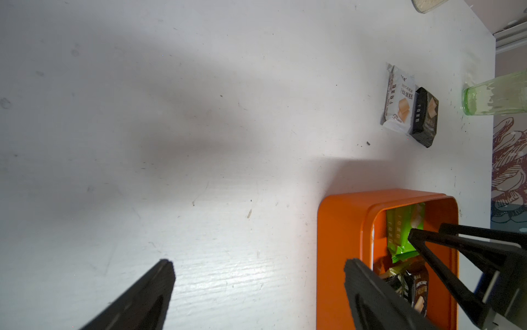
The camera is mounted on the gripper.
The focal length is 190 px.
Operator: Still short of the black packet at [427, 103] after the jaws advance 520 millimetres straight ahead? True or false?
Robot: False
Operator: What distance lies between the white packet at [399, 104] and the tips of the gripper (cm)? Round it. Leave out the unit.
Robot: 28
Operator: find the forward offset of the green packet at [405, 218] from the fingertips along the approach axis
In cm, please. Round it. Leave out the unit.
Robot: 12
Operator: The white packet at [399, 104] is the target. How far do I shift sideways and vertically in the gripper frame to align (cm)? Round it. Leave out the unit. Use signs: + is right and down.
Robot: (19, -4)
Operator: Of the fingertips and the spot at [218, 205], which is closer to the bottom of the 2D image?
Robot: The fingertips
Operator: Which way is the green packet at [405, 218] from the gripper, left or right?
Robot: right
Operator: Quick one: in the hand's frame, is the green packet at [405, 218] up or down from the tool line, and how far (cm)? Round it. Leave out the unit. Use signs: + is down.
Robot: 8
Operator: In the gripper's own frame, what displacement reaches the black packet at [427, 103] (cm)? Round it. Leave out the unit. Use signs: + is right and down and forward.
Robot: (27, -3, 24)
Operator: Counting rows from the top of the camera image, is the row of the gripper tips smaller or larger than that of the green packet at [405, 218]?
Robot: Larger
